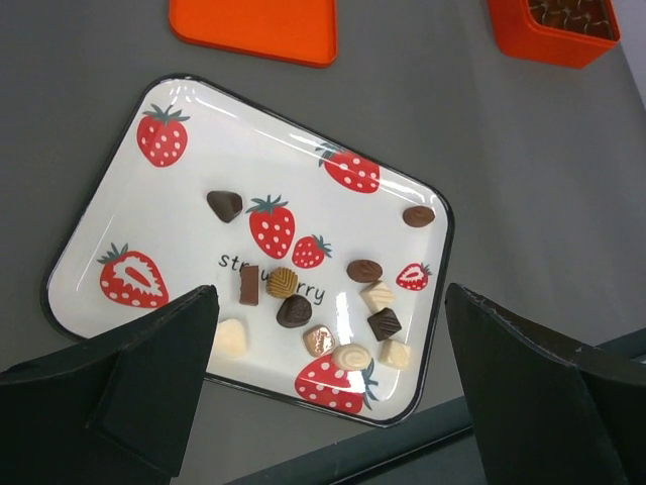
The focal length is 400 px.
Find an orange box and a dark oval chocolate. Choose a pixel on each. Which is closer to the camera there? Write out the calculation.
Orange box: pixel (293, 30), depth ≈ 45.2 cm
Dark oval chocolate: pixel (361, 270), depth ≈ 40.4 cm
Comparison: 40.4 < 45.2
Closer to the camera: dark oval chocolate
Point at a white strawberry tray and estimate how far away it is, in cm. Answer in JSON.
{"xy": [148, 239], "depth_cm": 35.0}
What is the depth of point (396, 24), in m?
0.513
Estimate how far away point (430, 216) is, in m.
0.445
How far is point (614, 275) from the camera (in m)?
0.549
